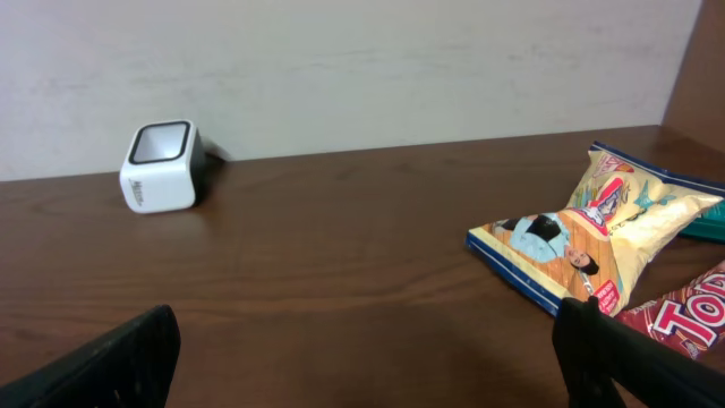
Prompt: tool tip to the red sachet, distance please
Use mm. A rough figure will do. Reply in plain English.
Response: approx 300 mm

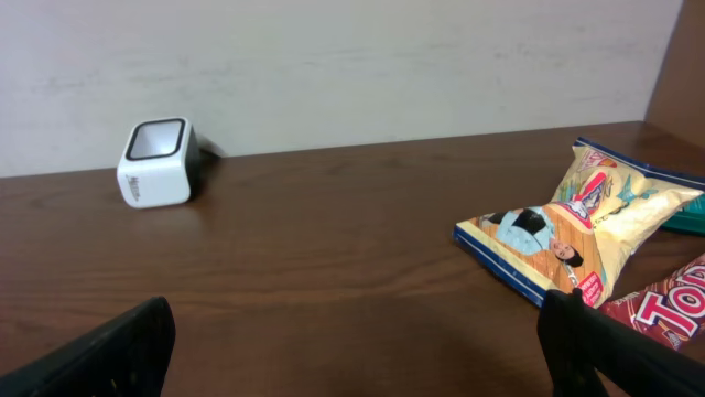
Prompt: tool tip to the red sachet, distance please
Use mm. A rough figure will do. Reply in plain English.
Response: approx 299 mm

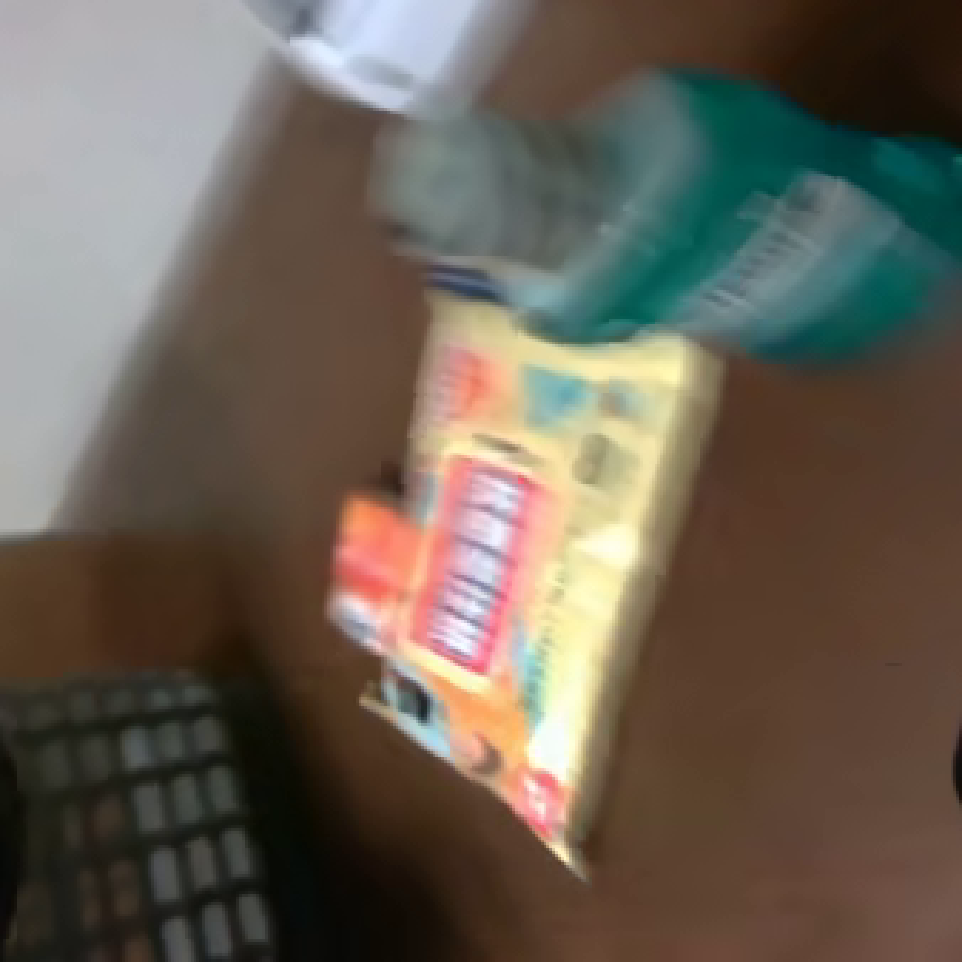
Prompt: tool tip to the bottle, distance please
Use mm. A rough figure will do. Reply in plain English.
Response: approx 147 mm

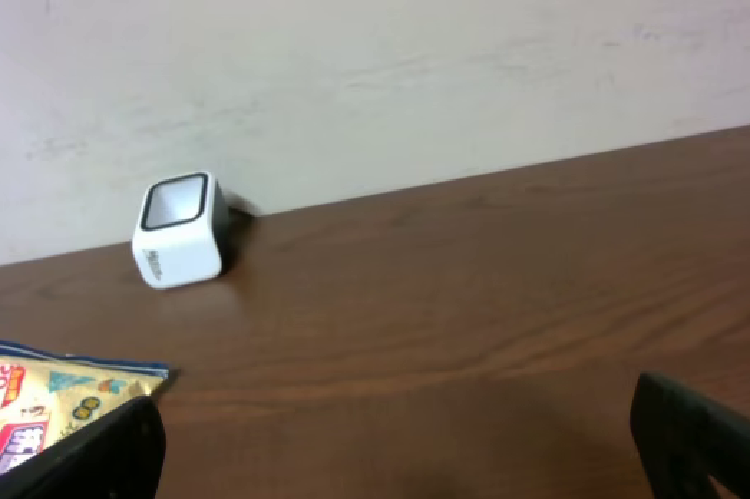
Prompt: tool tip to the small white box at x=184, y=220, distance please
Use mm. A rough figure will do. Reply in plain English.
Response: approx 442 mm

